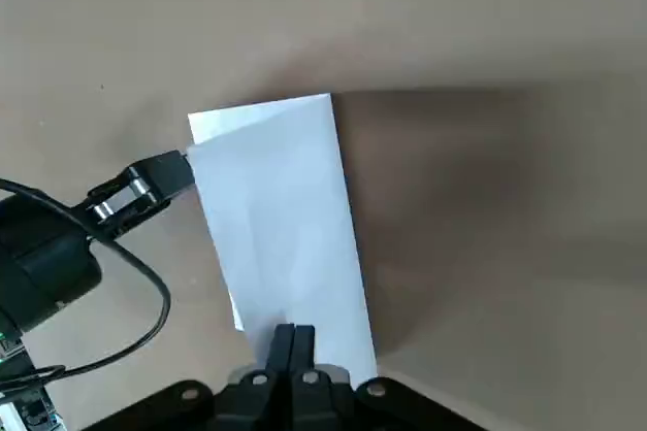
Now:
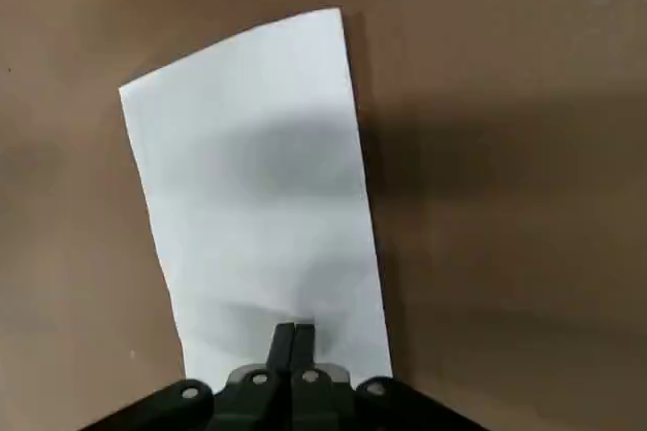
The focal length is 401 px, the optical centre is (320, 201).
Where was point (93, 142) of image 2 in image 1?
[168, 142]
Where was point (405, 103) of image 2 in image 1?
[354, 142]
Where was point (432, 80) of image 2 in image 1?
[366, 133]
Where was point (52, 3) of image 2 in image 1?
[139, 51]
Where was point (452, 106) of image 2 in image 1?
[375, 146]
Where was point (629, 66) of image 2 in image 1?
[445, 138]
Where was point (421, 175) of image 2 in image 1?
[363, 179]
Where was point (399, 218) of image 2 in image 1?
[353, 199]
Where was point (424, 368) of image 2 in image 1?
[368, 278]
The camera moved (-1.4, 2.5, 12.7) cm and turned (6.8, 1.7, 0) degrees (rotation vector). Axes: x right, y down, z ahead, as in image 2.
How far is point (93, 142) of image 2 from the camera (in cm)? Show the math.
Match in image 1: (168, 142)
Lens distortion: small
Without the rotation = (168, 142) rotated by (-6.8, -1.7, 0) degrees = (156, 190)
Parallax in x = 156 - 93 = 63 px
Pixels from centre = 156 - 320 = -164 px
Depth = (focal length × move right - pixels from centre × move ahead) / parallax = (401 × (-1.4) - (-164) × 12.7) / 63 = (-561.4 - (-2082.8)) / 63 = 1521.4 / 63 = 24.1 cm
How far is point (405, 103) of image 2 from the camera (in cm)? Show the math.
Match in image 1: (354, 142)
Lens distortion: small
Without the rotation = (354, 142) rotated by (-6.8, -1.7, 0) degrees = (342, 190)
Parallax in y = 190 - 103 = 87 px
Pixels from centre = 190 - 201 = -11 px
Depth = (focal length × move down - pixels from centre × move ahead) / parallax = (401 × 2.5 - (-11) × 12.7) / 87 = (1002.5 - (-139.7)) / 87 = 1142.2 / 87 = 13.1 cm
